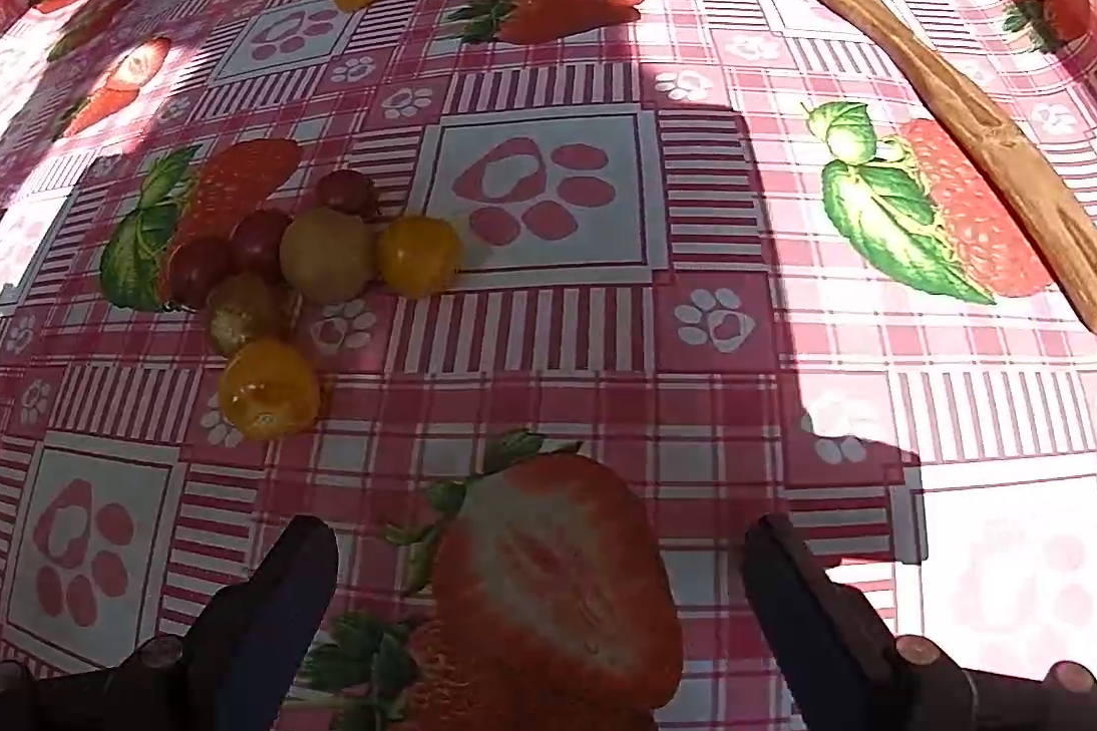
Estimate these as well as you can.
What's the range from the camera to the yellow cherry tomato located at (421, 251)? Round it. 6 inches
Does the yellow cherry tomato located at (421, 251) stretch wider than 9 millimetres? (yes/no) yes
